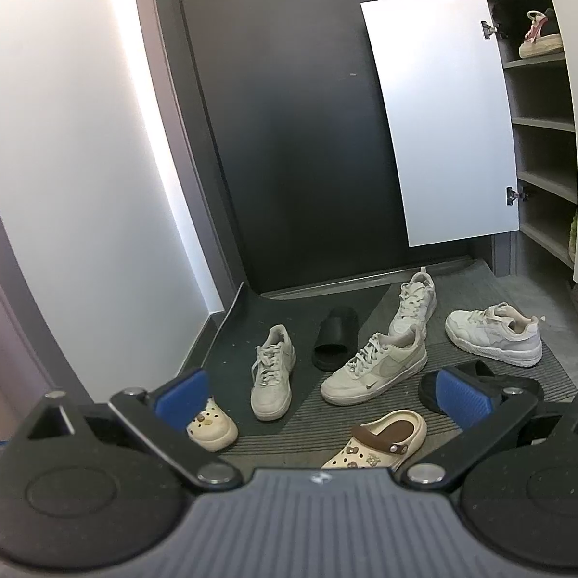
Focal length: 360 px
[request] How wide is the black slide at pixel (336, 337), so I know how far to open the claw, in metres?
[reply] 0.118 metres
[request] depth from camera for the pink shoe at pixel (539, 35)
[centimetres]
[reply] 56.7 centimetres
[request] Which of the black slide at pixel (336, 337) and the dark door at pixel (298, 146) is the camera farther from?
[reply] The dark door
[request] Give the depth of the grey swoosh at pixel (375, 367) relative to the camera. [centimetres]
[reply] 80.6 centimetres
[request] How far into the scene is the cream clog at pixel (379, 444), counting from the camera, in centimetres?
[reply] 59.5 centimetres
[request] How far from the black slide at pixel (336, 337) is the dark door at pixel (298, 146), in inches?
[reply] 26.4 inches
